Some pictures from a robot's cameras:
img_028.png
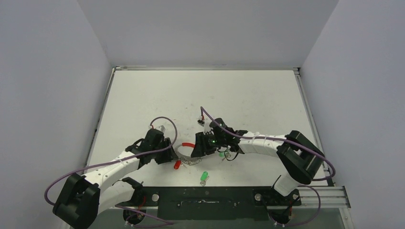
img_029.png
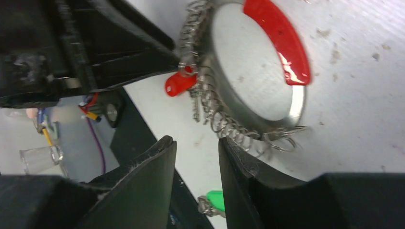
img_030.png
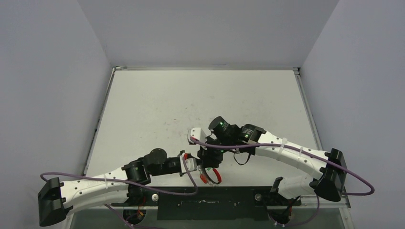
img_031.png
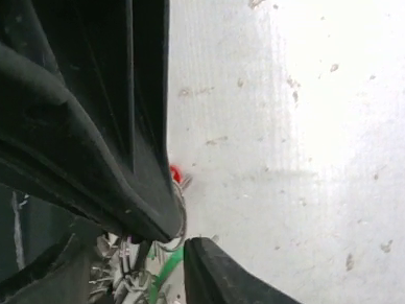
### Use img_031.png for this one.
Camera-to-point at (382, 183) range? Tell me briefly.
29.4 cm, roughly.

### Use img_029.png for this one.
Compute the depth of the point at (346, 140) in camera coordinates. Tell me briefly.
The depth is 13.7 cm.

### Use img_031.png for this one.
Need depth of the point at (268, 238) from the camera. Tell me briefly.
Somewhere near 29.9 cm.

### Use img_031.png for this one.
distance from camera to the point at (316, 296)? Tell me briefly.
The camera is 29.8 cm from the point at (316, 296).

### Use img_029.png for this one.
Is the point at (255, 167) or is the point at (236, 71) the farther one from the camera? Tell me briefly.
The point at (236, 71).

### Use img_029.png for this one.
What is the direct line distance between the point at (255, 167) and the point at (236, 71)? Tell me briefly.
The distance is about 11.3 cm.

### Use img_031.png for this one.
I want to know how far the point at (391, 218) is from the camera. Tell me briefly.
Approximately 29.4 cm.

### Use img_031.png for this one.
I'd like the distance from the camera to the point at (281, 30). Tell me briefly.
The camera is 29.5 cm from the point at (281, 30).

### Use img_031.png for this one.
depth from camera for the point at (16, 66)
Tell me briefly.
That's 6.7 cm.

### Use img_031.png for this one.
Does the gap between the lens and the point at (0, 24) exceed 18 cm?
No

